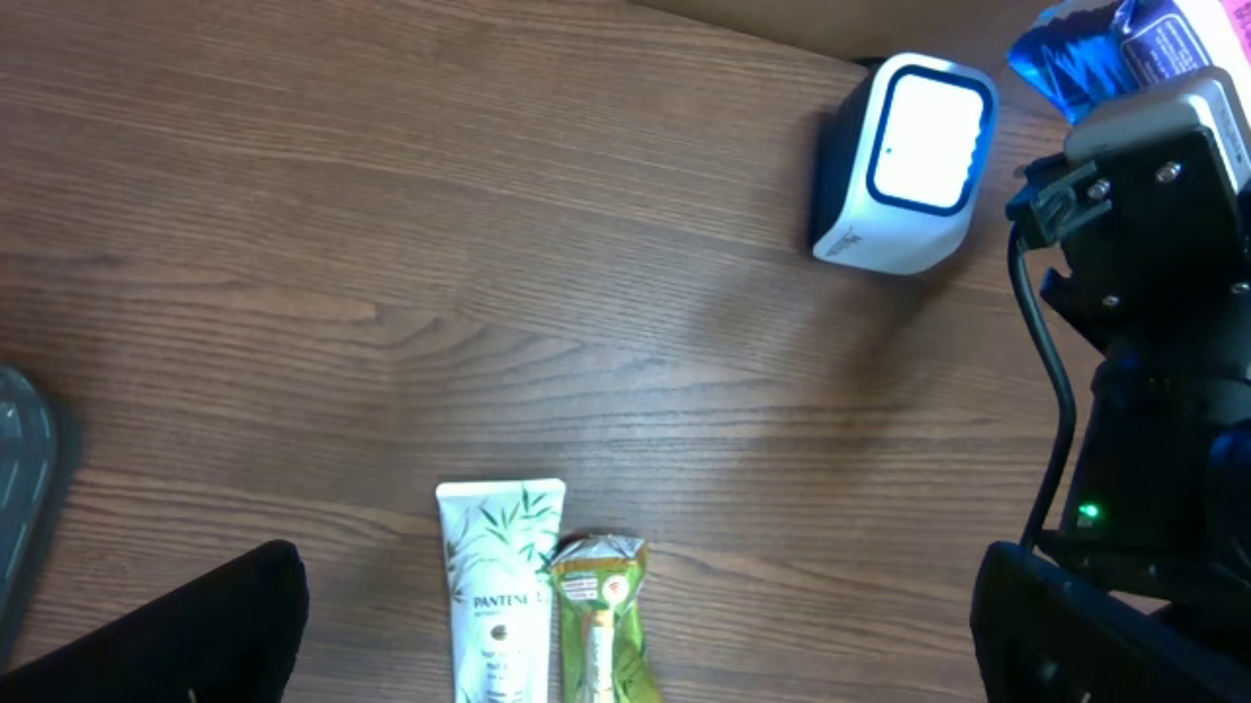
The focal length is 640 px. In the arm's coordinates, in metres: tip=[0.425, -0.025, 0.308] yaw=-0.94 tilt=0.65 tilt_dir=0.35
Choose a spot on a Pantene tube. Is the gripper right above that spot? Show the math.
Pantene tube: pixel (501, 516)
Going straight down, the gripper lands at: (522, 485)
Gap right in the image ~ -0.012 m
Gap up in the image ~ -0.018 m
Image right, in the arm's axes = (cos(yaw), sin(yaw)) = (cos(-0.94), sin(-0.94)) = (0.590, -0.808)
Image up, in the arm's axes = (-sin(yaw), cos(yaw)) = (0.808, 0.590)
Move = gap right * image right + gap up * image up = -0.012 * (0.590, -0.808) + (-0.018) * (0.808, 0.590) = (-0.022, -0.001) m
Target = tip + move = (0.425, -0.025) + (-0.022, -0.001) = (0.403, -0.026) m
Length of the move = sqrt((-0.022)**2 + (-0.001)**2) = 0.022 m
Lined up (within 0.02 m)? 0.022 >= 0.02, so no
